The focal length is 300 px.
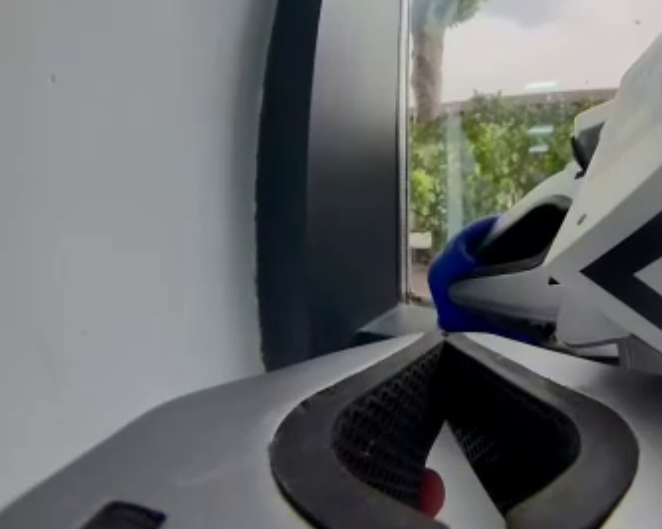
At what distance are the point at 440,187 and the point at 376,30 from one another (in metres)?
0.157

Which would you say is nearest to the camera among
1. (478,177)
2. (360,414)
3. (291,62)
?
(360,414)

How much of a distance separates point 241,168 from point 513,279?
17.2 centimetres

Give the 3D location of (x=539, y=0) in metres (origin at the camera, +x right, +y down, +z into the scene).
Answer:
(0.191, -0.261, 0.172)

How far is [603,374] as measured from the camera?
0.060 meters

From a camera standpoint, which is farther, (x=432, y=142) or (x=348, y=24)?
(x=432, y=142)

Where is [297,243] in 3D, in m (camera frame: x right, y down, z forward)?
(-0.020, -0.012, 0.183)

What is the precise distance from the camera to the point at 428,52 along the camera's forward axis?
24.6 cm

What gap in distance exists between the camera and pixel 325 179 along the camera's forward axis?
0.185m

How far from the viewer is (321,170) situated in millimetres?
180

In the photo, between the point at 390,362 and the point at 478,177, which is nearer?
the point at 390,362

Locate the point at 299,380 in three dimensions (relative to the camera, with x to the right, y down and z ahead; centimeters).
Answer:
(-1.0, 3.3, 9.0)

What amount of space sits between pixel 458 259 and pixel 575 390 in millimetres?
124

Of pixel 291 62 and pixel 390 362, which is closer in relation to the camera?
pixel 390 362

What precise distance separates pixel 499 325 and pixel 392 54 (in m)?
0.243

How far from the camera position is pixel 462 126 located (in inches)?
9.74

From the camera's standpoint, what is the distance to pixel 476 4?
8.31 inches

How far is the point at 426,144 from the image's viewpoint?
0.867 ft

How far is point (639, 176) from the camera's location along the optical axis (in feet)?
0.105

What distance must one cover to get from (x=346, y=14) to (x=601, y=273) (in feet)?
0.732

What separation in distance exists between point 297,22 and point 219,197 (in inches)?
4.82

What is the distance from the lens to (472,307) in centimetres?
17.4

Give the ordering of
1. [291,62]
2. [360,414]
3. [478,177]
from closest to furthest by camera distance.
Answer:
1. [360,414]
2. [291,62]
3. [478,177]
